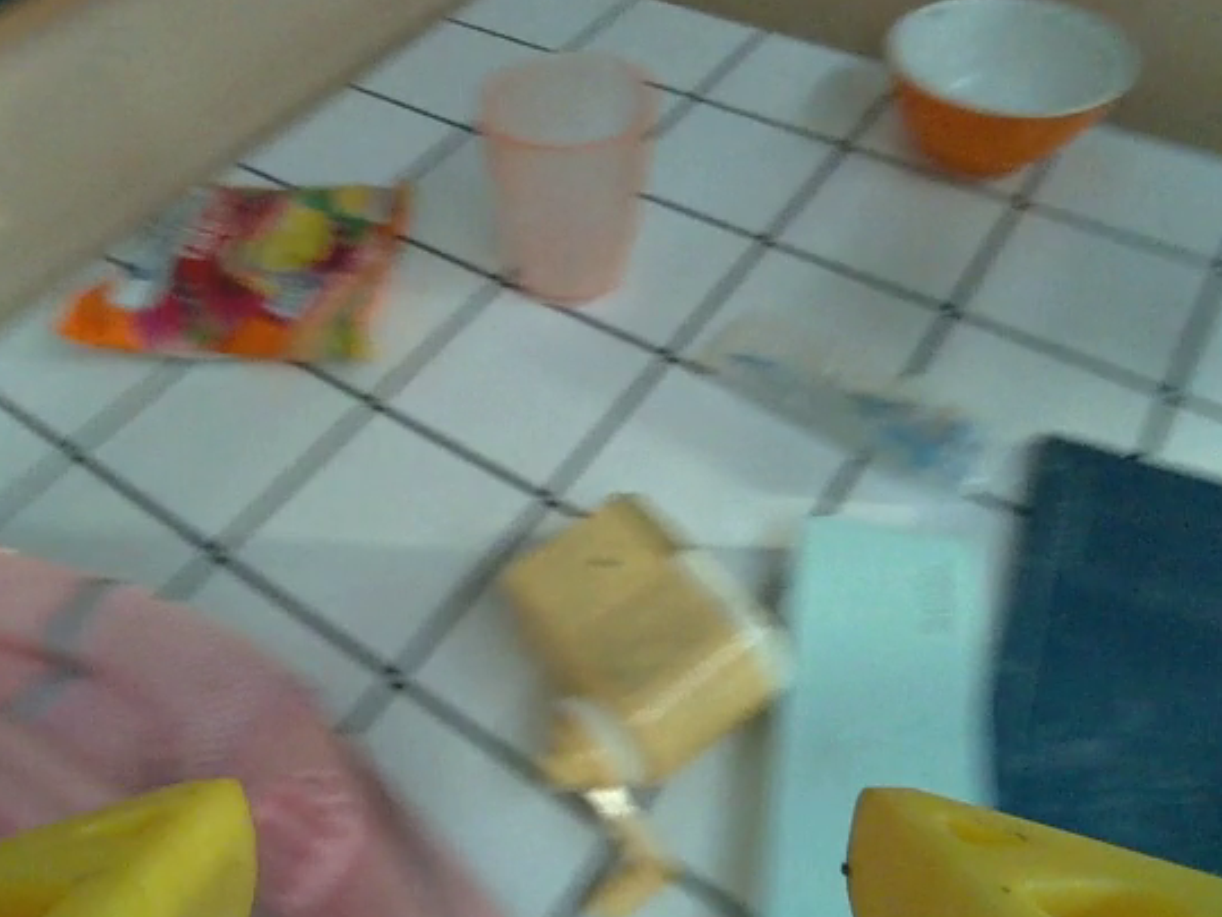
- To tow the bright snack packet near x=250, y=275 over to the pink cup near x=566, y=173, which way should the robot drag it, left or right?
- Right
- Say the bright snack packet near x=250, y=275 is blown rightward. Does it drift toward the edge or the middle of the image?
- The middle
